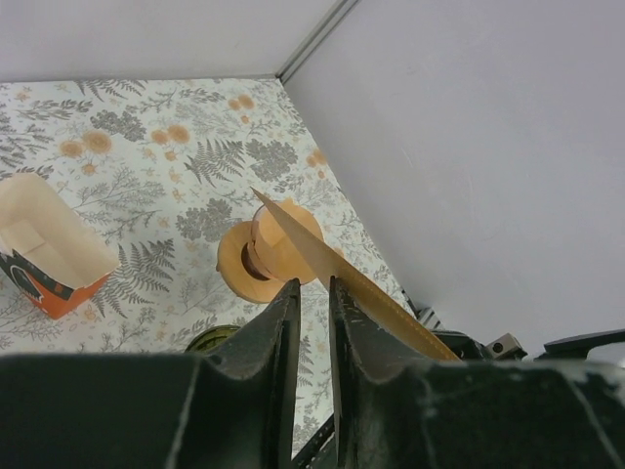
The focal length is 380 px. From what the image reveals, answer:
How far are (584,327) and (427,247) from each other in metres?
0.368

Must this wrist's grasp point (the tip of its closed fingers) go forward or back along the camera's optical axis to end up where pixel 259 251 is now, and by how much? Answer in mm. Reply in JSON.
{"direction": "forward", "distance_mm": 321}

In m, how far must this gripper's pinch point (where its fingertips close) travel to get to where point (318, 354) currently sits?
0.605

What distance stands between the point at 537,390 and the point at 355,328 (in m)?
0.062

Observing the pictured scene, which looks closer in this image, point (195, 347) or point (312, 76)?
point (195, 347)

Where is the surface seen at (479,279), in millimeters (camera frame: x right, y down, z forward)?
(381, 105, 900)

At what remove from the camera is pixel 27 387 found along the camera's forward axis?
0.032 meters

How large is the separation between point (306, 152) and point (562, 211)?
568mm

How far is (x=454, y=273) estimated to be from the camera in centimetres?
93.2

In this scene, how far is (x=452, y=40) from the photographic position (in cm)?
76.7

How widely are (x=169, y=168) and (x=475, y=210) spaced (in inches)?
25.29

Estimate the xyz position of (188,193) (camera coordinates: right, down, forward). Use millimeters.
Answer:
(-229, -74, 676)

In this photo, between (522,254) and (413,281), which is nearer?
(522,254)

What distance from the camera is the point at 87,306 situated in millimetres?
504

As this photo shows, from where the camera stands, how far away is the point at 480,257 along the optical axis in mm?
880

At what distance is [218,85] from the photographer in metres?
0.830

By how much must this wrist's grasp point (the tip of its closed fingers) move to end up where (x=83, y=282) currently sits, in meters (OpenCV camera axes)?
(-0.246, 0.030, 0.251)

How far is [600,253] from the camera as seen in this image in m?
0.739

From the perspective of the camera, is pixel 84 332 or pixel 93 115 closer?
pixel 84 332

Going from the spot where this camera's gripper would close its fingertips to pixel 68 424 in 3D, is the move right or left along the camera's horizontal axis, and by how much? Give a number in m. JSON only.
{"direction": "left", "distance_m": 0.018}

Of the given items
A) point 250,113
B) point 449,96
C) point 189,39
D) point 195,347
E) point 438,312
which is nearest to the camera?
point 195,347

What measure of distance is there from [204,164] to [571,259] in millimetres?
755

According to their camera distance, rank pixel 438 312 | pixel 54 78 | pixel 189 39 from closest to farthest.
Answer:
1. pixel 54 78
2. pixel 189 39
3. pixel 438 312

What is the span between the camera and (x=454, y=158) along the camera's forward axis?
2.763 ft

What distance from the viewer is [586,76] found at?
2.179 feet

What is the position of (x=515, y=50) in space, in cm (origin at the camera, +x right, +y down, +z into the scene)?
(36.9, -34.8, 71.1)

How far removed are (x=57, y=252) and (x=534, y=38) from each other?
2.760 ft
